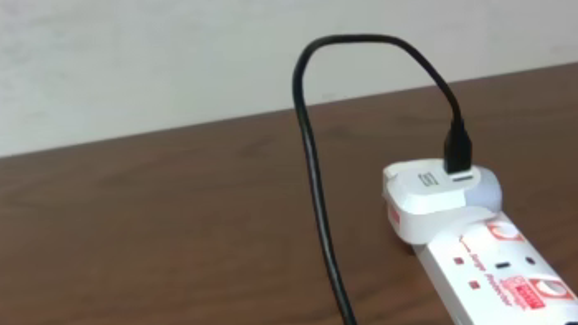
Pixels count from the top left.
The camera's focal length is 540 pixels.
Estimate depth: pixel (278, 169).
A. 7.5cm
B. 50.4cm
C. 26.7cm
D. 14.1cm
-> B.
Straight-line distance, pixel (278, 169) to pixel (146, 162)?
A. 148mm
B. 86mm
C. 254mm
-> A.
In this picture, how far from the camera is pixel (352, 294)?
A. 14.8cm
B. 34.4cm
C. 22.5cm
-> B.
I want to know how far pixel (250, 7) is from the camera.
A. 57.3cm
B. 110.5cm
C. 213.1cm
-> A.
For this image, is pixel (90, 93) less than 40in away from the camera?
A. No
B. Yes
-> B.
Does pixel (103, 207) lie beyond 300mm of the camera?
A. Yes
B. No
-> A.
